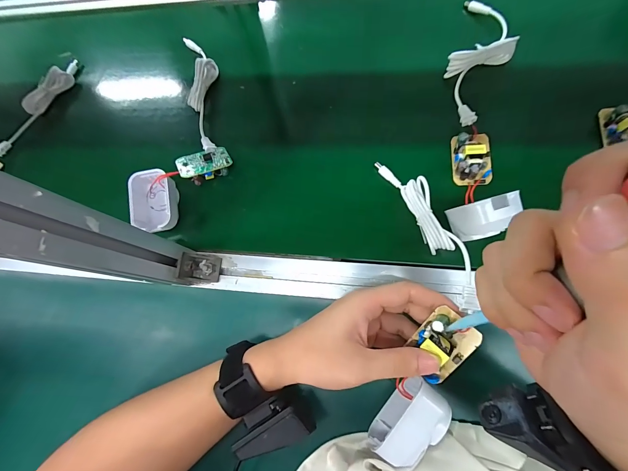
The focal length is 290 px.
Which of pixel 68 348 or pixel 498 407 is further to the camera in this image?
pixel 68 348

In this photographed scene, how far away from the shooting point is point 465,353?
0.218m

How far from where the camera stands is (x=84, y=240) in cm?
19.9

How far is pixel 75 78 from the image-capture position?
0.459 m

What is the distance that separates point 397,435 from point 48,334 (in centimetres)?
46.5

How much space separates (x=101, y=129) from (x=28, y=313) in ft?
1.155

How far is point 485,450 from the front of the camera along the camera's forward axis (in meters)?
0.227

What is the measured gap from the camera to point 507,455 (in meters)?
0.225

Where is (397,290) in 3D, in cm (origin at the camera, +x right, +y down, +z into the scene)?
(6.8, 4.5, 23.3)

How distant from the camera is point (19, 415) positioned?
1.259 ft

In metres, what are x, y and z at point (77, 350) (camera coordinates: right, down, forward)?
(-0.365, 0.177, 0.441)

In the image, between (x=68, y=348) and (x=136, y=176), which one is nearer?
(x=136, y=176)

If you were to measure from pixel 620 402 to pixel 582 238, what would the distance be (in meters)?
0.057

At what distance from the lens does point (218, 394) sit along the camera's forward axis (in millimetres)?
228

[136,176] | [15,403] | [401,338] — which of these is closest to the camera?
[401,338]

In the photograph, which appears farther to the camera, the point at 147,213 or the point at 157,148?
the point at 157,148

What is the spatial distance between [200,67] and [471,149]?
1.195 ft

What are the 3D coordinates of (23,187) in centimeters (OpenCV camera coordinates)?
(-16.4, -2.7, 16.1)

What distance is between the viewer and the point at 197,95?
385 mm

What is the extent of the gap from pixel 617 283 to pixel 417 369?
155 millimetres

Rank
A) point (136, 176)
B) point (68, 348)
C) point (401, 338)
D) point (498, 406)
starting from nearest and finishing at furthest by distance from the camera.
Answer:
point (498, 406)
point (401, 338)
point (136, 176)
point (68, 348)

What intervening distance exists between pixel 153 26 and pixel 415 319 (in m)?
0.825

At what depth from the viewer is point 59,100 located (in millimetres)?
454
